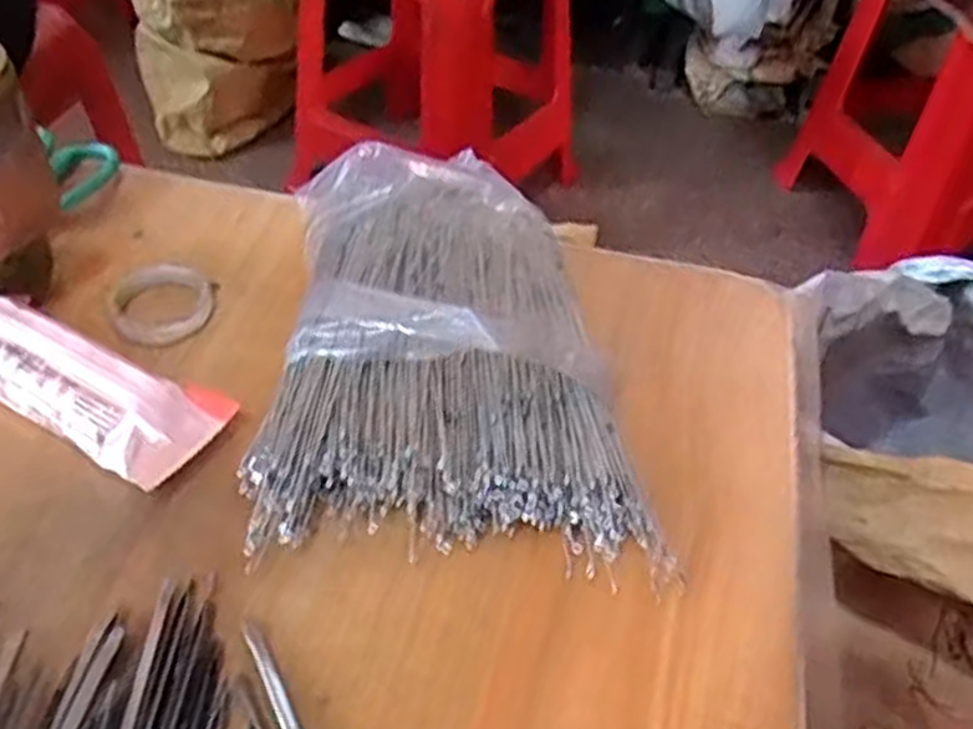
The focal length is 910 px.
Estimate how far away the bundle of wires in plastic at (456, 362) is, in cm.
40.7
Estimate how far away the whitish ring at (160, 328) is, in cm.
42.7
